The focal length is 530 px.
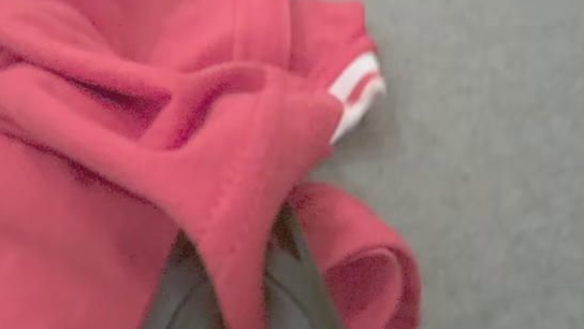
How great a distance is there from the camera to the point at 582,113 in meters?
0.169

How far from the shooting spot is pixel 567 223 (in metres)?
0.144

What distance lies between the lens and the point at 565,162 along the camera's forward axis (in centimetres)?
15.6

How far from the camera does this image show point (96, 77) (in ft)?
0.364

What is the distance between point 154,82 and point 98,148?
22mm

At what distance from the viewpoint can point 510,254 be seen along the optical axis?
0.137 meters

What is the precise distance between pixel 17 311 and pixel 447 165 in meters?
0.117

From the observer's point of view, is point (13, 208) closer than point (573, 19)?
Yes

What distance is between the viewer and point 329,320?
0.231 feet

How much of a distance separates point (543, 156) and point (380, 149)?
46 mm

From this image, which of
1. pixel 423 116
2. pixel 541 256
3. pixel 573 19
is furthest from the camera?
pixel 573 19

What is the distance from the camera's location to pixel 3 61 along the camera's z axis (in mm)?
115

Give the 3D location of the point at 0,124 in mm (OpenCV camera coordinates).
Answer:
(-69, -9, 118)

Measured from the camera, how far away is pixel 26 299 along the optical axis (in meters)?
0.111

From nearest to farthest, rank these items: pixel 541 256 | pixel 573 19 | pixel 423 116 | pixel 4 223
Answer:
pixel 4 223, pixel 541 256, pixel 423 116, pixel 573 19

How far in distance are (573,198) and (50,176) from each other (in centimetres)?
13.6

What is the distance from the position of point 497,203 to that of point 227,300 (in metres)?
0.096

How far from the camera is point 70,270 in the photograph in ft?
0.377

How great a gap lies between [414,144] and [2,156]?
112 mm

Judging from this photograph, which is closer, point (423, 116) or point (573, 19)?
point (423, 116)

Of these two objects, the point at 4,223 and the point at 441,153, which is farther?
the point at 441,153

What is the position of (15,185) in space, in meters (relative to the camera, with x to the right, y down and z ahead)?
(-0.064, 0.005, 0.116)

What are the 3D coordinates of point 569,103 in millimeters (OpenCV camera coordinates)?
(86, -19, 171)
